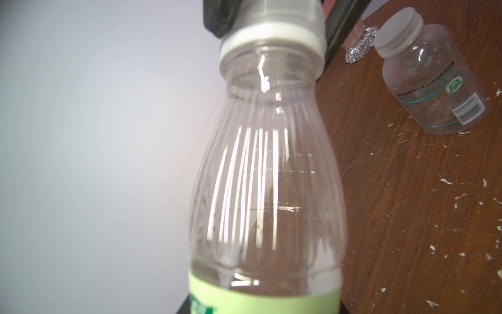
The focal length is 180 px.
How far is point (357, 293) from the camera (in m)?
0.26
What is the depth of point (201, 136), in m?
0.55
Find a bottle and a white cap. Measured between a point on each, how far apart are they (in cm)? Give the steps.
Bottle: at (429, 79), depth: about 19.7 cm
White cap: at (398, 33), depth: about 18.3 cm
Gap across the image: about 6.0 cm
Depth gap = 19.7 - 18.3 = 1.4 cm
Straight-line distance = sqrt(gap across the image^2 + depth gap^2) = sqrt(6.0^2 + 1.4^2) = 6.2 cm
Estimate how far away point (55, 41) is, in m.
0.41
